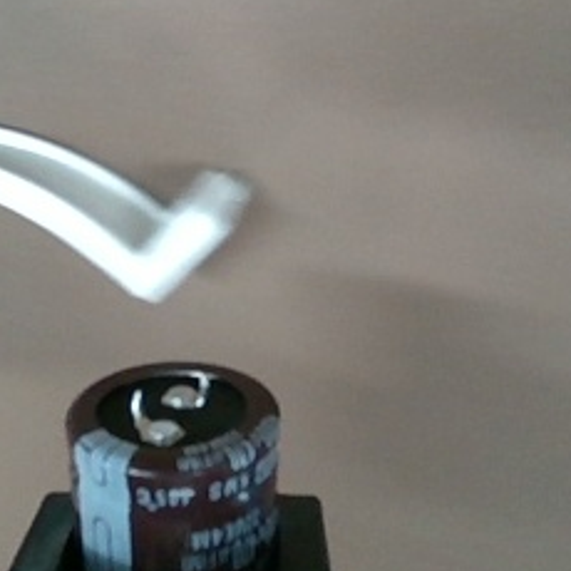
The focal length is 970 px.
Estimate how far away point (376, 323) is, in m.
0.226
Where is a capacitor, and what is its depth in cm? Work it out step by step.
Position in the image: (172, 443)
Opposite edges: (83, 547), (274, 547)
Size in the image = 274 - 83 = 191 px
Real size ≈ 2.7 cm
Depth = focal length · real size / size in the image = 970 · 2.7 / 191 = 13.7 cm
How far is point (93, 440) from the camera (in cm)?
13.1
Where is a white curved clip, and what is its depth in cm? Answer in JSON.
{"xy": [145, 244], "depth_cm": 20.6}
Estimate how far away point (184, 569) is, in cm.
13.0
